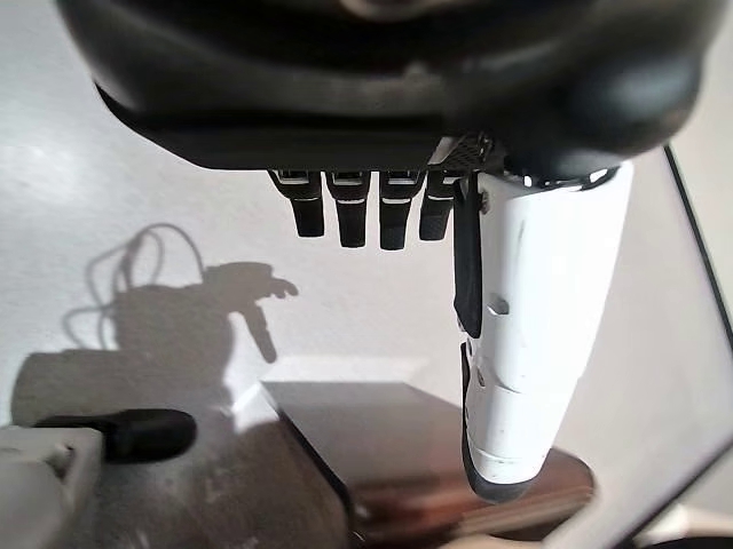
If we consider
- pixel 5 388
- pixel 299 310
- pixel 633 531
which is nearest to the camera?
pixel 5 388

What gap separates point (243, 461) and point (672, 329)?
4.286 feet

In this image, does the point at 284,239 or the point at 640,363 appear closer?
the point at 284,239

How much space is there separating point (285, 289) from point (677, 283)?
1.332 metres

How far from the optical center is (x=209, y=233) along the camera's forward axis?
57.6 cm

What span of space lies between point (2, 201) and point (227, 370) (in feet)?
1.174

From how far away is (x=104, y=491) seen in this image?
0.452m

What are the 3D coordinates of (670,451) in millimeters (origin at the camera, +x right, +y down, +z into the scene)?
(831, 512, 1031)

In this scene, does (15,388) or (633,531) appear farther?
(633,531)

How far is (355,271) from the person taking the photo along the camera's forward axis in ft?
2.234

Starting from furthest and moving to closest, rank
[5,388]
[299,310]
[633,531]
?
[633,531]
[299,310]
[5,388]

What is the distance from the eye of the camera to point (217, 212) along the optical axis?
0.590 metres

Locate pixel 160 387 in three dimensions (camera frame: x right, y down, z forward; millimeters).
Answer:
(-291, 160, 503)

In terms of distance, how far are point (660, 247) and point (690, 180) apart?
33.5 centimetres

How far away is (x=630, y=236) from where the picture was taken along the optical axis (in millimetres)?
1169

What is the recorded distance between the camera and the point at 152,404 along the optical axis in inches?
19.47

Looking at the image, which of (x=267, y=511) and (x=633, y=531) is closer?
(x=267, y=511)

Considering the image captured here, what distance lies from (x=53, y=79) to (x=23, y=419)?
1.522ft

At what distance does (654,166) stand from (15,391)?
179.6 cm

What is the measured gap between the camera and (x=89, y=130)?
534 mm

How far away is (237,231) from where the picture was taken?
1.961 ft

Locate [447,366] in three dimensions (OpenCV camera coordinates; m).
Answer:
(0.141, 0.191, 0.724)

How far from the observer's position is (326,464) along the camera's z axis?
284 mm
